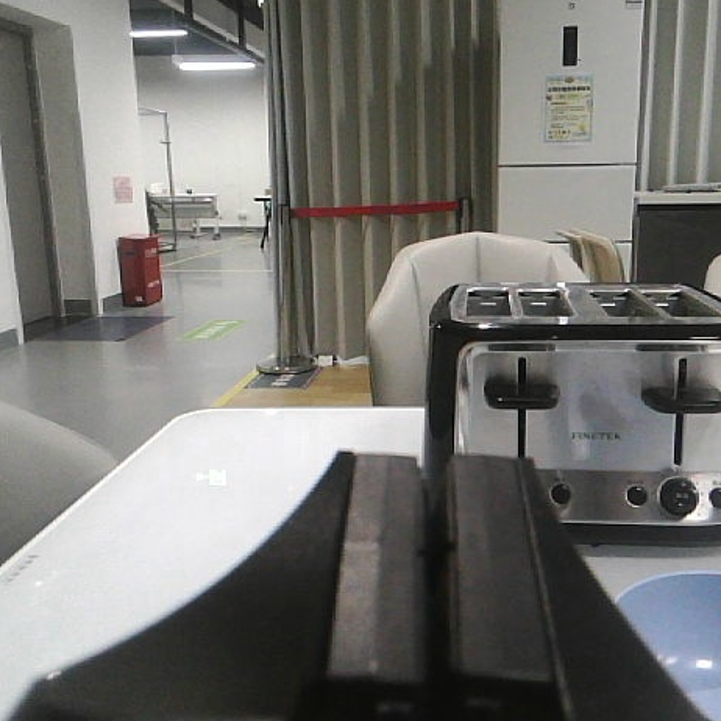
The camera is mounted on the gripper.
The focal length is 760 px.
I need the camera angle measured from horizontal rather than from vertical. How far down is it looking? 13°
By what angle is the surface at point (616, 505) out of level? 63°
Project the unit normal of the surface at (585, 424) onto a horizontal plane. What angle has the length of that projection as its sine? 89°
